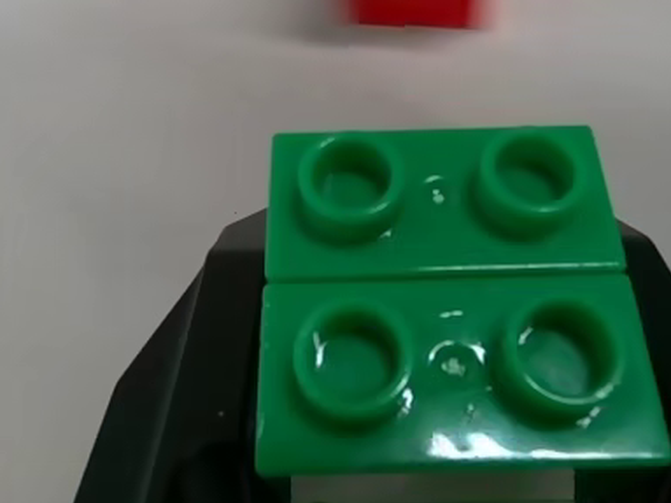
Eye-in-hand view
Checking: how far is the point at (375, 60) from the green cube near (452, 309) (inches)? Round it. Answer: 4
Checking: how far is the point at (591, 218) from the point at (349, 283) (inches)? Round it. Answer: 1
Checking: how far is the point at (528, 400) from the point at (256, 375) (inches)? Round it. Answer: 1
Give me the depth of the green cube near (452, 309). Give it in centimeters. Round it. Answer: 7
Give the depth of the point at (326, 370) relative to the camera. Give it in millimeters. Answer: 64
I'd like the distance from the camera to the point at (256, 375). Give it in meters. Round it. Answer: 0.07
